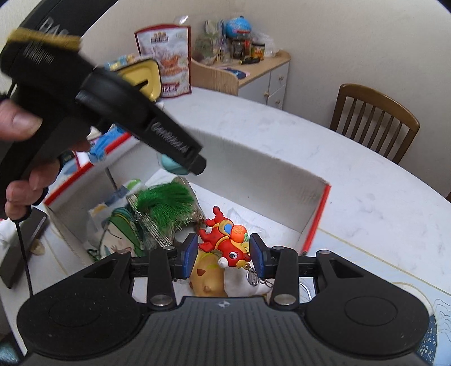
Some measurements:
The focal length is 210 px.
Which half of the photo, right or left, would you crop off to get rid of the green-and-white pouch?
left
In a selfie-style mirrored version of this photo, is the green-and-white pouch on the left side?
no
